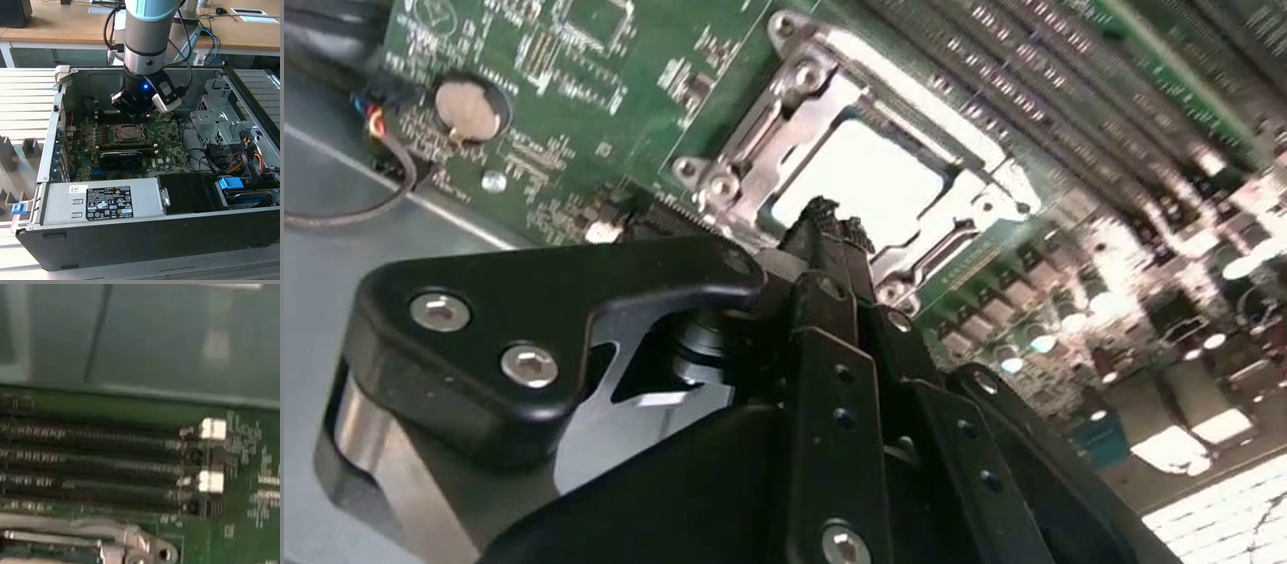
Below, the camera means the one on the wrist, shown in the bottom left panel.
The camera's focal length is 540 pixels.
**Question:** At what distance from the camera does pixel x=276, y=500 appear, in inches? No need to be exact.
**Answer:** 9 in.

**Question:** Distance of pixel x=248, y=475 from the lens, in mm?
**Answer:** 229 mm.

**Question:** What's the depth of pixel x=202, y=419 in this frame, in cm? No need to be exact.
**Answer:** 23 cm.

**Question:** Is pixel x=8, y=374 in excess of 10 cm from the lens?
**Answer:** Yep.

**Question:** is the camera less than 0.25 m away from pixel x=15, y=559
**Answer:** Yep.

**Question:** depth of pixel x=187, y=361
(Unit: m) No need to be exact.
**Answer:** 0.19 m.

